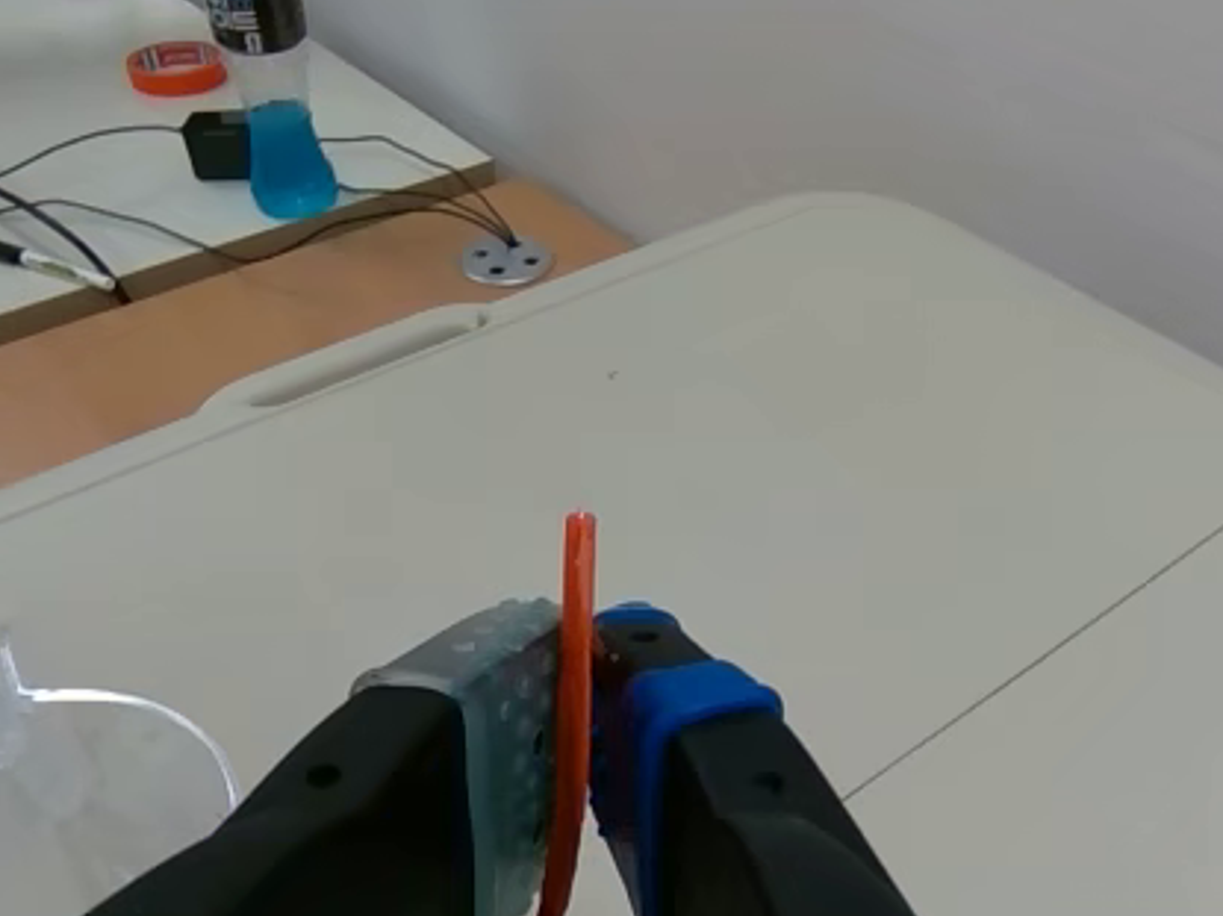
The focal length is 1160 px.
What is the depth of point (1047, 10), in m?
0.587
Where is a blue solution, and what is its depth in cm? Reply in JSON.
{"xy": [293, 175], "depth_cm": 93.8}
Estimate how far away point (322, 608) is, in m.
0.367
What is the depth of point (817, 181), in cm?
76.6
